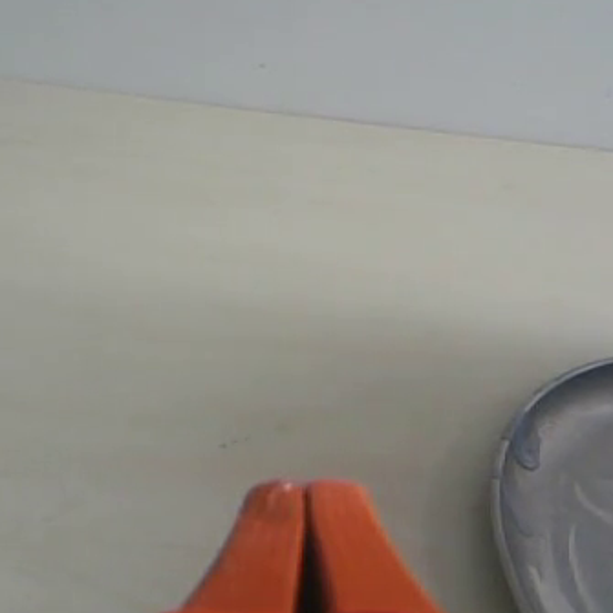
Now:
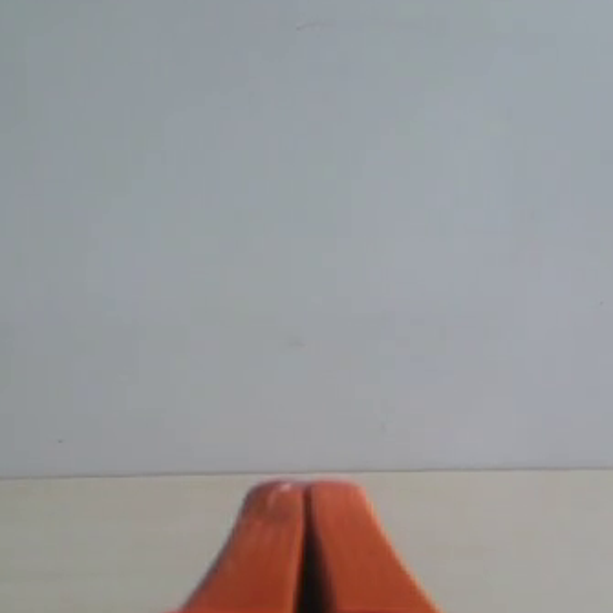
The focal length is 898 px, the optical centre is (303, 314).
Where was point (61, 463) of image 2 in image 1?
[264, 87]
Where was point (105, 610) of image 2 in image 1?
[309, 197]
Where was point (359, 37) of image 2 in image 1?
out of view
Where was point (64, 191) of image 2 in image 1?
out of view
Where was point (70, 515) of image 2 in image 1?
[271, 131]
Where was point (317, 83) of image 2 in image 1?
out of view
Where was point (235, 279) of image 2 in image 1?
out of view
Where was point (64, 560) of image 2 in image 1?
[267, 160]
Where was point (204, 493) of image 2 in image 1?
[408, 136]
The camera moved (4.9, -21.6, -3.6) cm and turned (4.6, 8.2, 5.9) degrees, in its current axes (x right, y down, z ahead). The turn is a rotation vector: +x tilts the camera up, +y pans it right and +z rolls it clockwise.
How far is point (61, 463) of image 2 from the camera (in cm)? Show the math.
Match in image 1: (264, 87)
Lens distortion: small
With the camera's turn undone = (264, 87) rotated by (-4.6, -8.2, -5.9) degrees = (116, 171)
Shift in y = 171 − 463 = -292 px
Pixels from centre = 171 − 314 = -143 px
Depth = (focal length × move down − pixels from centre × move ahead) ÷ shift = (898 × (-21.6) − (-143) × (-3.6)) ÷ (-292) = (-19396.8 − 514.8) ÷ (-292) = -19911.6 ÷ (-292) = 68.2 cm
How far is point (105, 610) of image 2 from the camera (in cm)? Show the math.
Match in image 1: (309, 197)
Lens distortion: small
With the camera's turn undone = (309, 197) rotated by (-4.6, -8.2, -5.9) degrees = (172, 276)
Shift in y = 276 − 610 = -334 px
Pixels from centre = 276 − 314 = -38 px
Depth = (focal length × move down − pixels from centre × move ahead) ÷ shift = (898 × (-21.6) − (-38) × (-3.6)) ÷ (-334) = (-19396.8 − 136.8) ÷ (-334) = -19533.6 ÷ (-334) = 58.5 cm
